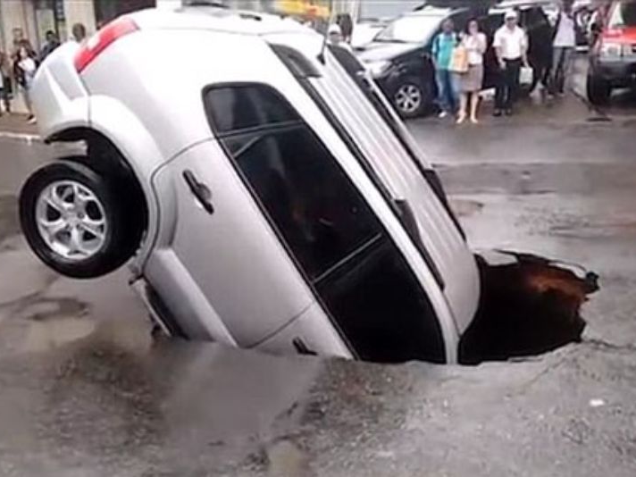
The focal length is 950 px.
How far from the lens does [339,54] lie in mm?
6346

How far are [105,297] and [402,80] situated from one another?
11.1 meters

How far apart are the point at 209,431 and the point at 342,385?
868 mm

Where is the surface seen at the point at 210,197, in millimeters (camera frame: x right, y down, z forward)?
(-612, -231, 5414)

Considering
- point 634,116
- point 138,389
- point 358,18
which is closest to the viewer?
point 138,389

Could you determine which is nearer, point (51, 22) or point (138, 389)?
point (138, 389)

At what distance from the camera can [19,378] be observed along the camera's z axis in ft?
18.1

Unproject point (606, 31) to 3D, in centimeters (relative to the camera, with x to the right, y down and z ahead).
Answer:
(543, -390, 1806)

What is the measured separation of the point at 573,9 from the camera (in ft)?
65.7

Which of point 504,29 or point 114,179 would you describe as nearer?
point 114,179

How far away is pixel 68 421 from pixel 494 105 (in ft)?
46.8

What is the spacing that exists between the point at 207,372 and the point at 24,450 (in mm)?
1177

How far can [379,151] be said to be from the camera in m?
5.81

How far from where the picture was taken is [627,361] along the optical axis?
5596mm

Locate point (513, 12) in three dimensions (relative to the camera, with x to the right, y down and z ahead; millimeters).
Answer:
(3773, -4360, 18492)

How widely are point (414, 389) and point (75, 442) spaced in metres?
1.80

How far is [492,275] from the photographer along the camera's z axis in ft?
25.0

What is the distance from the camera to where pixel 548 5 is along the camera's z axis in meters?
20.1

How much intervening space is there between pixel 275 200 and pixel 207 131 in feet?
1.81

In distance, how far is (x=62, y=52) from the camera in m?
5.94

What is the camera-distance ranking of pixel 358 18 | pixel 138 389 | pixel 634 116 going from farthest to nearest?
pixel 358 18 > pixel 634 116 > pixel 138 389

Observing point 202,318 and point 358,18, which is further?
point 358,18

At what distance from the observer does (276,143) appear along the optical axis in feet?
18.1
